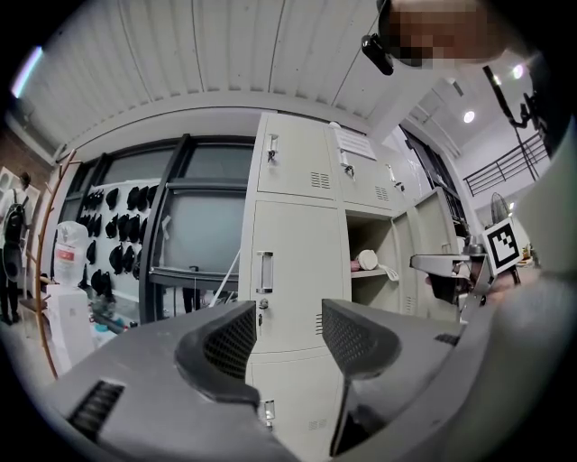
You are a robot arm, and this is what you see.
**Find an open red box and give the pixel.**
This photo doesn't show any open red box.

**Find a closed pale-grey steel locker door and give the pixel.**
x=297, y=253

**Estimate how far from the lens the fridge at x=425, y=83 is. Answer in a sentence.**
The camera can't see the fridge from here.

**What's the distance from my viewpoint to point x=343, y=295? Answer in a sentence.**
Relative to the camera, point x=343, y=295 sits at a depth of 360 mm.

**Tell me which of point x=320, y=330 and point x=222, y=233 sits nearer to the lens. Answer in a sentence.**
Of point x=320, y=330 and point x=222, y=233, the camera is closer to point x=320, y=330.

